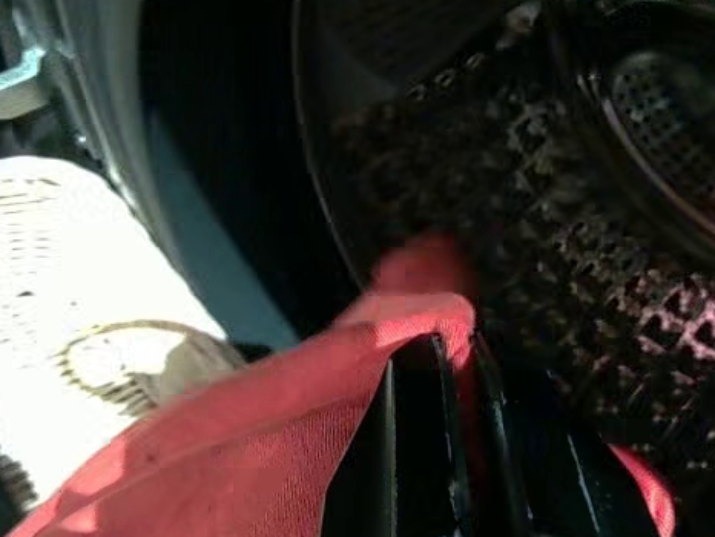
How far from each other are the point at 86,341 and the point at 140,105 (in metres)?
0.14

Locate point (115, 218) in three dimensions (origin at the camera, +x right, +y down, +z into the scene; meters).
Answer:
(-0.105, -0.021, 0.271)

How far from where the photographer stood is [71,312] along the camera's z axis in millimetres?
297

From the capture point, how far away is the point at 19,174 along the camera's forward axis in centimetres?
26.3

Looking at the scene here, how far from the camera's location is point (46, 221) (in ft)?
0.90

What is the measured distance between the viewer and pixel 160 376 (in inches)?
10.99

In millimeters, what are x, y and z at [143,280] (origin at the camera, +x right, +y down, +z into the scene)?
(-92, 5, 266)

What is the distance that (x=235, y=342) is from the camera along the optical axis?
28.0 cm

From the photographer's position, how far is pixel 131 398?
0.951ft

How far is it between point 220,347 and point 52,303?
0.09 meters

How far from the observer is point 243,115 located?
0.25 metres

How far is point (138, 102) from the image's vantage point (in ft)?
0.68

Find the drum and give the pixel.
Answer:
(651, 235)
